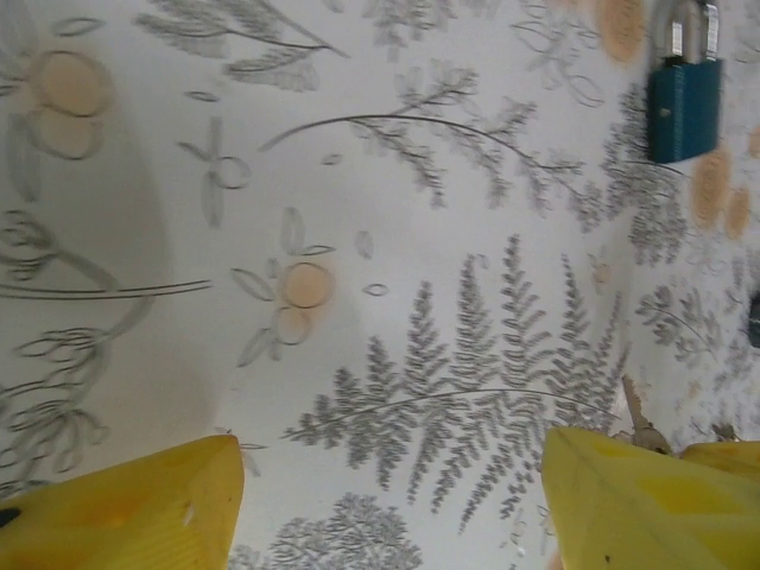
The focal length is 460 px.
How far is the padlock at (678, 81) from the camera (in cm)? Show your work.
Physical size ≈ 2.7 cm
Opposite edges: (650, 81), (720, 81)
Size in the image = 720 − 650 = 70 px
Depth = focal length × physical size ÷ size in the image = 460 × 2.7 ÷ 70 = 17.7 cm
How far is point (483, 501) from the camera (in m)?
0.163
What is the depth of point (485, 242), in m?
0.140
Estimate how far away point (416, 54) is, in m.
0.115
